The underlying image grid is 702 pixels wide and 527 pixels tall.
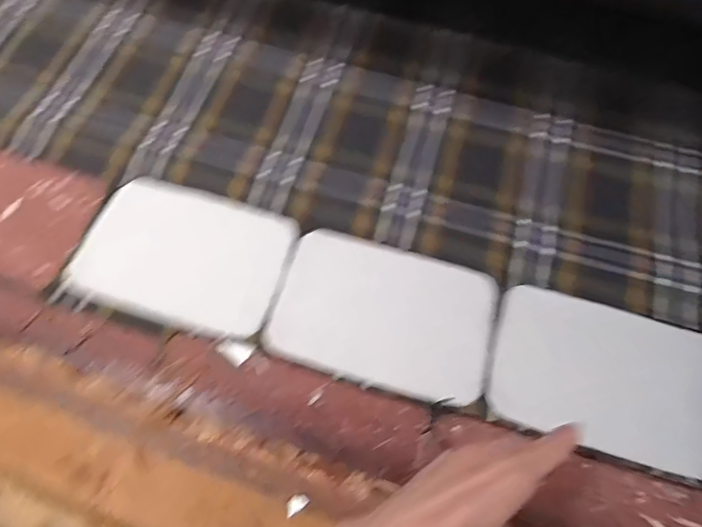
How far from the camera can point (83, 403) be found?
0.42 meters

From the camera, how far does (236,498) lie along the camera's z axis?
0.40m

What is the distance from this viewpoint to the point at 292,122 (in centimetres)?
52.9

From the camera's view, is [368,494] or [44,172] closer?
[368,494]

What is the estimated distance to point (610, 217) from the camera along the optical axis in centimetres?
49.5

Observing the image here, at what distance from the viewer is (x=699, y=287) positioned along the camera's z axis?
0.45m

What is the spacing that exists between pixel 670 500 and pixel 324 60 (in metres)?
0.55

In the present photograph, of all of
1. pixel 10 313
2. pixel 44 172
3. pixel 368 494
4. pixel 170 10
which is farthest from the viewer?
pixel 170 10

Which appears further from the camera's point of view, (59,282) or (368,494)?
(59,282)

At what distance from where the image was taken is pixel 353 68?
558mm

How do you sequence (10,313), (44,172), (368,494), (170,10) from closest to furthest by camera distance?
(368,494) → (10,313) → (44,172) → (170,10)

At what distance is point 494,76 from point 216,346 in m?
0.44

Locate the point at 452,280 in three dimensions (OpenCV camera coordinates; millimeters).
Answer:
(98, 17, 460)

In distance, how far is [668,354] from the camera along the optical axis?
16.72 inches

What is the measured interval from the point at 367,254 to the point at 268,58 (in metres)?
0.28

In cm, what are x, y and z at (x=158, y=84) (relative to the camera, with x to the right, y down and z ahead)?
(-21.9, -20.4, 54.4)

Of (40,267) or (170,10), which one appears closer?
(40,267)

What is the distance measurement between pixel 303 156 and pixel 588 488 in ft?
1.32

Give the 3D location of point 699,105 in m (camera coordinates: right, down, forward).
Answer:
(0.381, -0.173, 0.521)

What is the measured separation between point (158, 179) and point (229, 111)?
110 mm

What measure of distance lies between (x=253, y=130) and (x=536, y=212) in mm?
313

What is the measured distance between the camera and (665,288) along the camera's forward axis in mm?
451

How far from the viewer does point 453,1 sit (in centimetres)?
55.3
